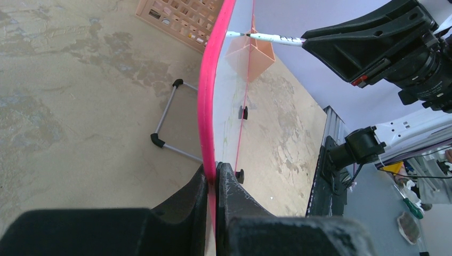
Input: How far must I push the gripper forward so the fingertips line up with the marker at (280, 39)? Tell me briefly.
Output: Still 199 millimetres.
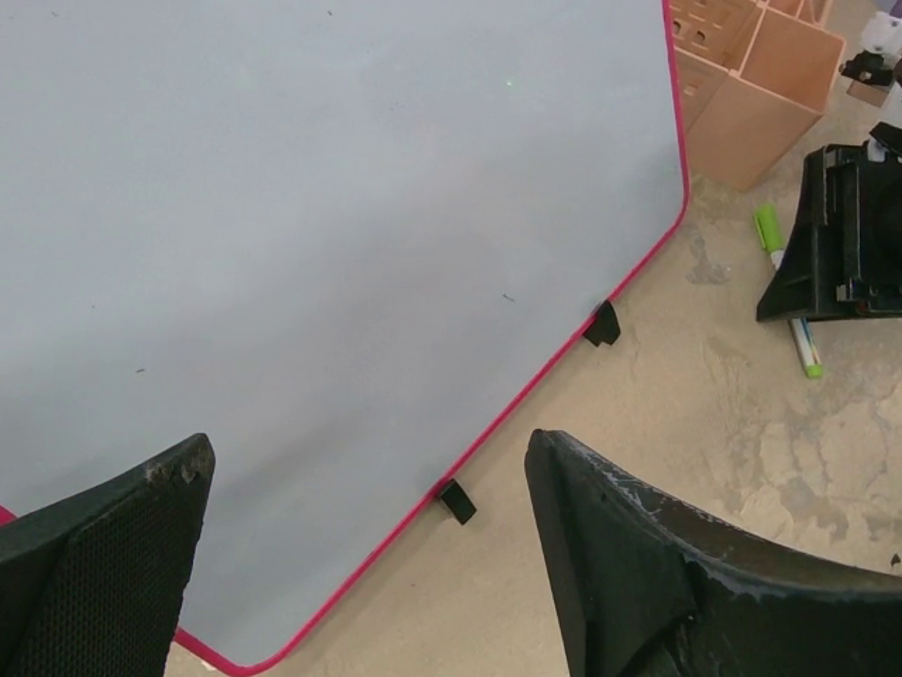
Input: How far must I push the gripper forward so the fingertips line up with the marker at (767, 217)? Tell me briefly.
Output: Still 306 millimetres.
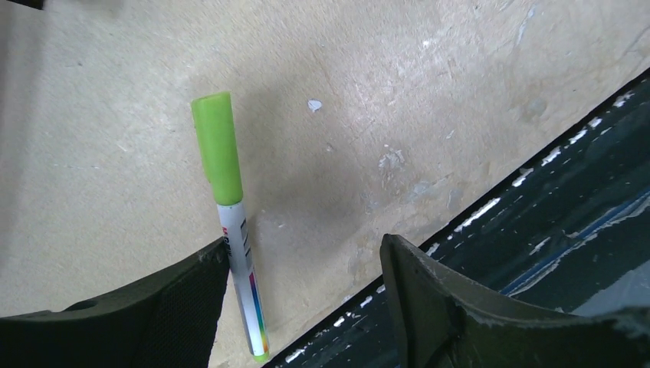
Input: How far must I push the gripper forward so the fingertips line up with the green cap at (211, 106)? Tell me briefly.
Output: Still 11 millimetres.
